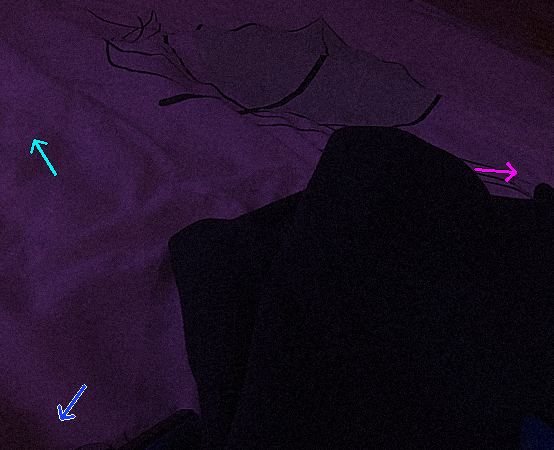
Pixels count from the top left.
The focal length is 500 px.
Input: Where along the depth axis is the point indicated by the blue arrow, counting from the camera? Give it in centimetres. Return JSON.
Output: {"estimate_cm": 11.8}
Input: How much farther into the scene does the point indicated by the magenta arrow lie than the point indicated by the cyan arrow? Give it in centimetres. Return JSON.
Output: {"estimate_cm": 11.5}
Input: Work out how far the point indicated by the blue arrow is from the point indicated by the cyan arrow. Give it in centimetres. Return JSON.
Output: {"estimate_cm": 15.6}
